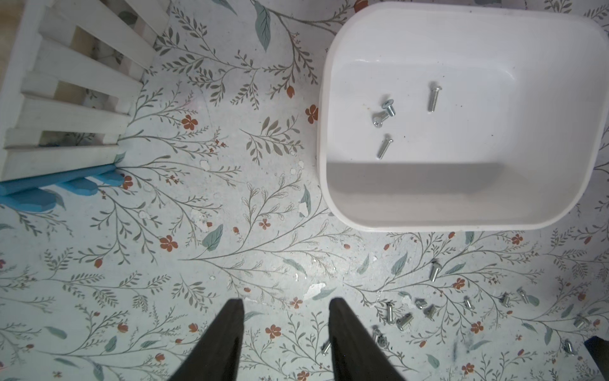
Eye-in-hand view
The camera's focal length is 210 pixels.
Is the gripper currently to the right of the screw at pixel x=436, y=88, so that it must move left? No.
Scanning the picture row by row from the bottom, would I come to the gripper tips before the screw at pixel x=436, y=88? Yes.
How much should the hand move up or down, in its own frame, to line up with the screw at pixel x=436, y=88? Move 3.0 inches up.
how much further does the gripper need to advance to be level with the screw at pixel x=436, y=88 Looks like 6.9 inches.
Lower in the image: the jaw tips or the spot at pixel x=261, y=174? The jaw tips are lower in the image.
